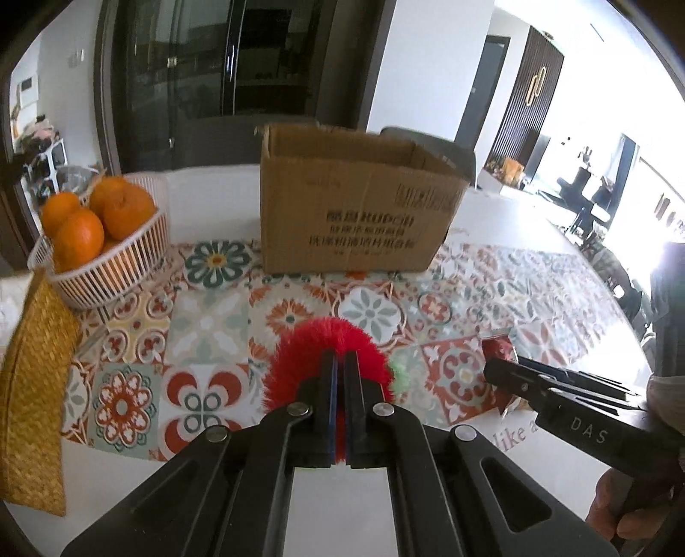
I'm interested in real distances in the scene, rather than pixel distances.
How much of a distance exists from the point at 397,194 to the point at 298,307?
16.7cm

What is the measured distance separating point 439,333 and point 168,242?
396 millimetres

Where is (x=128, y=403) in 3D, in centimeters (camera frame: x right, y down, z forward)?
(-20.8, 11.1, 17.9)

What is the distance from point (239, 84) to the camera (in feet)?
7.033

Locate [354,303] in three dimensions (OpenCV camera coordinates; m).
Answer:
(0.018, 0.015, 0.314)

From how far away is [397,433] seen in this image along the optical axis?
6.7 cm

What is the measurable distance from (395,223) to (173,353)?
284mm

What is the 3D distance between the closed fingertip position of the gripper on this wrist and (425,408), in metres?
0.162

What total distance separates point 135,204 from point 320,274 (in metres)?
0.250

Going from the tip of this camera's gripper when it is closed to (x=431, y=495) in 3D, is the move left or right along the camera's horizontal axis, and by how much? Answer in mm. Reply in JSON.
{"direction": "right", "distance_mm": 21}

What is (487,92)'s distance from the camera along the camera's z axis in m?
1.975

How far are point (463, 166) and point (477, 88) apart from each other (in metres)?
2.719

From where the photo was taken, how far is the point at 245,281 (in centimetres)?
31.1

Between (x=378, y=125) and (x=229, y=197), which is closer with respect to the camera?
(x=229, y=197)

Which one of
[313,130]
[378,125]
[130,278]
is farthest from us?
[378,125]

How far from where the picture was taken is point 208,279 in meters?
0.303

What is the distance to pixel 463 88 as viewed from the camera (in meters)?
1.092

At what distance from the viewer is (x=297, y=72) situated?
2262 mm

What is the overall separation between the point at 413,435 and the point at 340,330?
77mm

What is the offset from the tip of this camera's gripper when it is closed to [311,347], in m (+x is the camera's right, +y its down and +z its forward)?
(-0.014, -0.007, -0.002)

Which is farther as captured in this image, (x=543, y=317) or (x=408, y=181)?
(x=543, y=317)

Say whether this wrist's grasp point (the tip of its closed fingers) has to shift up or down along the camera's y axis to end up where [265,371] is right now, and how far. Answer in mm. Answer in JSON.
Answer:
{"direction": "down", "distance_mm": 43}

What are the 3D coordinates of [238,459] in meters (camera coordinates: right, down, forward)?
(-0.030, 0.050, 0.063)

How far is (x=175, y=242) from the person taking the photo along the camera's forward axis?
13.23 inches

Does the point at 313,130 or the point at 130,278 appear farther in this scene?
the point at 313,130

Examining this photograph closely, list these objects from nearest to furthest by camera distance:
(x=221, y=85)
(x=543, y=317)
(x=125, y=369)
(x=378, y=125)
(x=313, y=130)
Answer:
1. (x=125, y=369)
2. (x=313, y=130)
3. (x=543, y=317)
4. (x=221, y=85)
5. (x=378, y=125)

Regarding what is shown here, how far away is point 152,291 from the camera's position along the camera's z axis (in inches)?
10.71
